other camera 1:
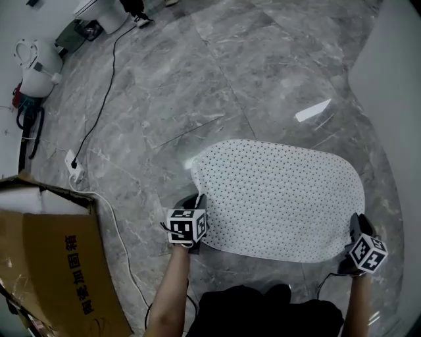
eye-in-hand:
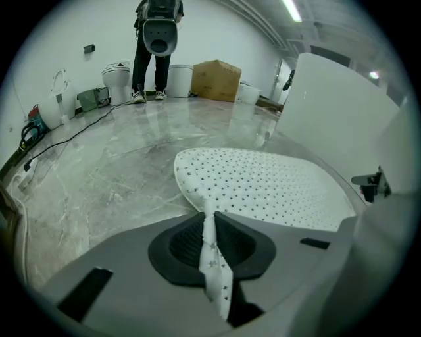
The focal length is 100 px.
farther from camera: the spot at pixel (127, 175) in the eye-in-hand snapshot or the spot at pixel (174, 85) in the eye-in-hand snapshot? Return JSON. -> {"estimate": "spot at pixel (174, 85) in the eye-in-hand snapshot"}
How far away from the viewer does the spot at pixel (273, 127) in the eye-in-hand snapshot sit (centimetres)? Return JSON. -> {"estimate_cm": 64.6}
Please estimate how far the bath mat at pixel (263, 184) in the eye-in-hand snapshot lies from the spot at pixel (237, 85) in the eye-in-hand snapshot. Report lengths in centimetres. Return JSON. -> {"estimate_cm": 195.5}
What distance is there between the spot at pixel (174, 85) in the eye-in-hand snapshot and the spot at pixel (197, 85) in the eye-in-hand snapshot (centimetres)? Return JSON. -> {"estimate_cm": 59.9}
